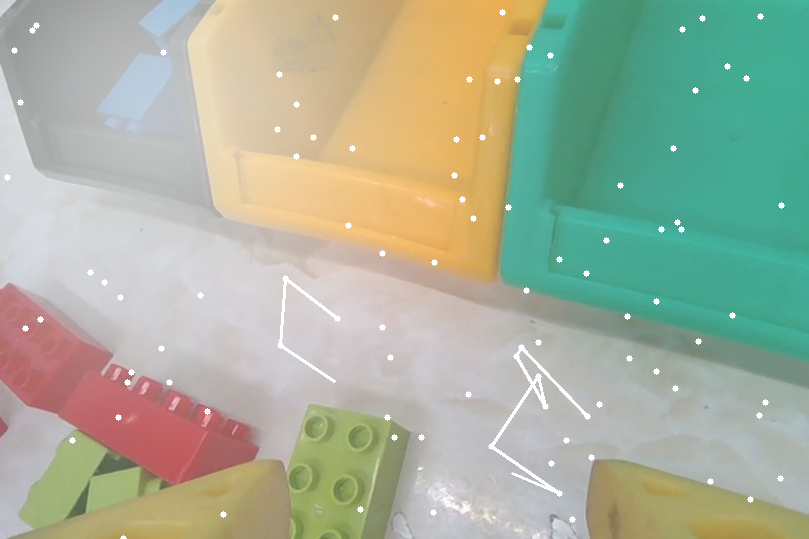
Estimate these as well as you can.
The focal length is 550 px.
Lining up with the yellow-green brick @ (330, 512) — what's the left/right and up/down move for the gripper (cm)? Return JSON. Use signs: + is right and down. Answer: {"right_cm": -3.3, "down_cm": 6.6}
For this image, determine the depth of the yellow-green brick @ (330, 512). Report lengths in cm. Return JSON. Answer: {"estimate_cm": 16.9}
